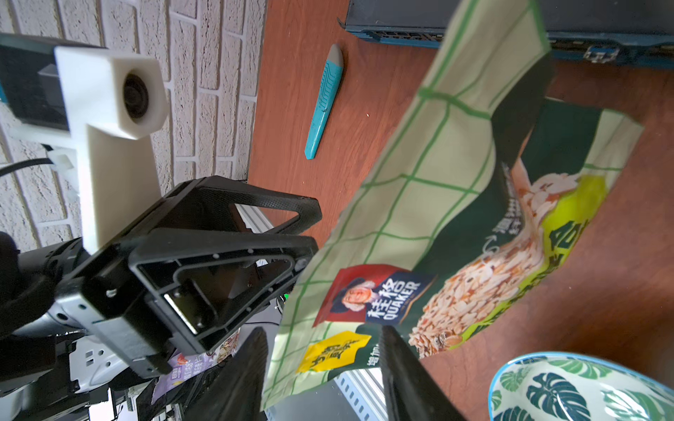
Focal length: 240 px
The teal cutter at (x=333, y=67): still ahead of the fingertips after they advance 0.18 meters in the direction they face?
Yes.

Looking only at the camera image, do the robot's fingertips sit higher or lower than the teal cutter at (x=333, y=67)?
Lower.

